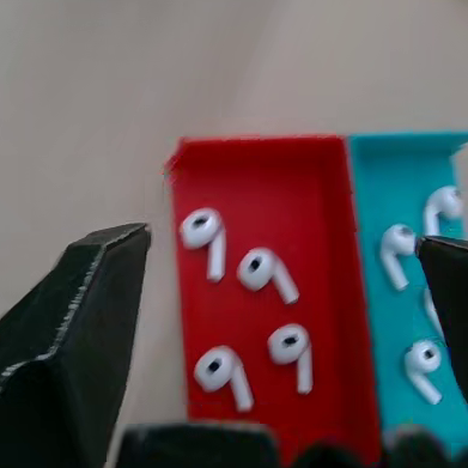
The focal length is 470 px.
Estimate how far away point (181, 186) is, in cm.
20.0
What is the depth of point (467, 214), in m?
0.228
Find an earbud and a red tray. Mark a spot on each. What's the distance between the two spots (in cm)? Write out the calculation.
Earbud: at (290, 341), depth ~ 20.1 cm
Red tray: at (279, 189), depth ~ 21.2 cm
Offset across the image ~ 6.6 cm
Depth offset = 21.2 - 20.1 = 1.1 cm
Total distance = sqrt(offset across the image**2 + depth offset**2) = sqrt(6.6**2 + 1.1**2) = 6.7 cm
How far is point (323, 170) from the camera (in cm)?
20.8
